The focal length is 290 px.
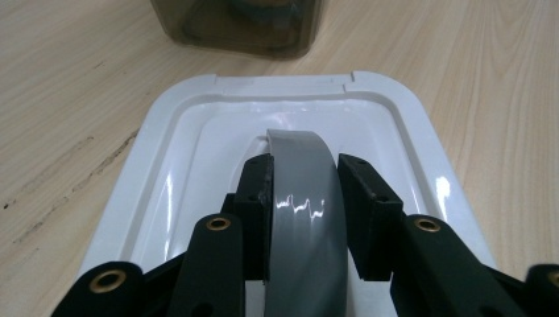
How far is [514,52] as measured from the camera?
9.00 inches

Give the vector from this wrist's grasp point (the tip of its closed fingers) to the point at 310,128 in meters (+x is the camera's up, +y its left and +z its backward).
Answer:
(0.026, -0.009, -0.061)

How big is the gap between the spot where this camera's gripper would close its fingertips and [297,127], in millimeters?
67

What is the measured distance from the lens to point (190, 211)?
145mm

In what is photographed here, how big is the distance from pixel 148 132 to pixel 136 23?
15.1cm

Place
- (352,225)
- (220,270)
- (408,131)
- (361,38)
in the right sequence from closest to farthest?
(220,270), (352,225), (408,131), (361,38)

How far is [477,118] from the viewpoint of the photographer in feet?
0.61

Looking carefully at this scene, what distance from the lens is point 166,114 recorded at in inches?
6.96

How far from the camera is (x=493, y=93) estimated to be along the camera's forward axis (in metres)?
0.20

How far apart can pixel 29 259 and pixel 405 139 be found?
20.0 cm

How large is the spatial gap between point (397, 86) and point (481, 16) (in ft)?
0.51

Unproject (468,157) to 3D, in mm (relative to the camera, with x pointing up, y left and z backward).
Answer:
(0, -111, -167)

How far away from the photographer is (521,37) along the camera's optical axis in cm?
24.1

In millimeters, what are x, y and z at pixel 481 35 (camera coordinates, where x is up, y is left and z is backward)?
(106, -174, -244)

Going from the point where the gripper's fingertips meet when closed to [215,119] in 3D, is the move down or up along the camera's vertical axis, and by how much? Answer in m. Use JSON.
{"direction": "up", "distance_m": 0.032}

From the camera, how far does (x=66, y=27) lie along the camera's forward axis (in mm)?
256

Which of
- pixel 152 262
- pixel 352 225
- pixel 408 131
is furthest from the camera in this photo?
pixel 408 131

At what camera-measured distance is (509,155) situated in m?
0.17

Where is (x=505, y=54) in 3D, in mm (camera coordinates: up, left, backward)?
(83, -181, -227)

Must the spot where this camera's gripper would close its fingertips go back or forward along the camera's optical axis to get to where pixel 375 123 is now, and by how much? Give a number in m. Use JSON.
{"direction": "forward", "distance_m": 0.061}

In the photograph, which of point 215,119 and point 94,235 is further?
point 215,119

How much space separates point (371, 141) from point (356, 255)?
3.82 inches

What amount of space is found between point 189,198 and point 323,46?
6.49 inches

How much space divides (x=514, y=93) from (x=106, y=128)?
0.28 metres

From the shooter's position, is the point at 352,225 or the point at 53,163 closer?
the point at 352,225

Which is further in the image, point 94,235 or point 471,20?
point 471,20

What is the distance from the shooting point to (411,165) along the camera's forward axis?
15.5 cm
